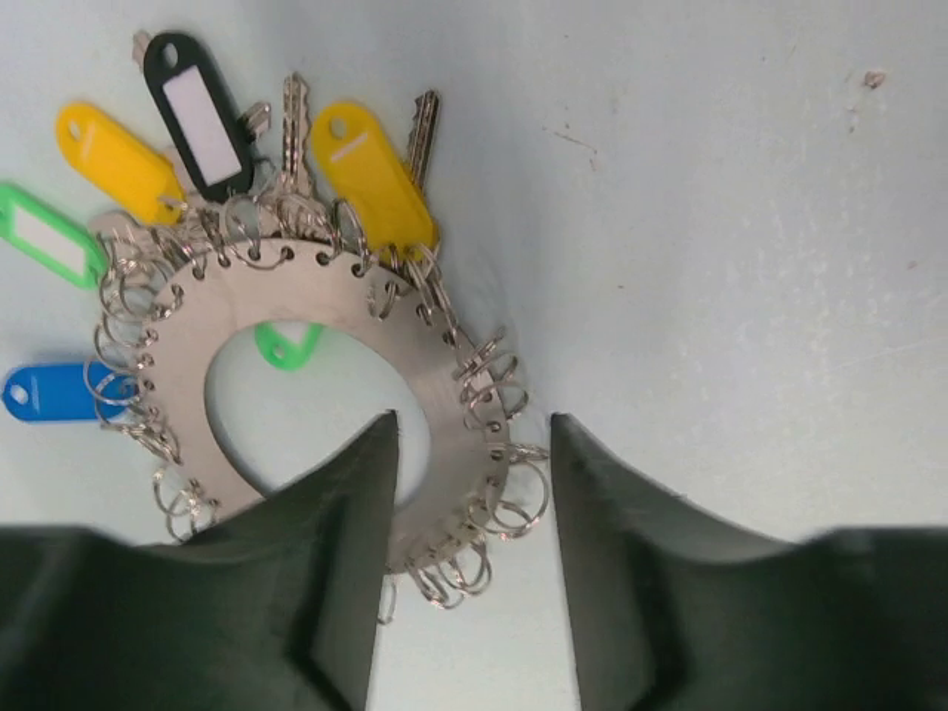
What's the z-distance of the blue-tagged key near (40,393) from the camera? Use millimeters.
221 mm

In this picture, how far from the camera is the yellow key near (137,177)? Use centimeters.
18.2 cm

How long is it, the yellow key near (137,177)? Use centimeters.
4.7 cm

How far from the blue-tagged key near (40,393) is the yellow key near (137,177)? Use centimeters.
10.1 cm

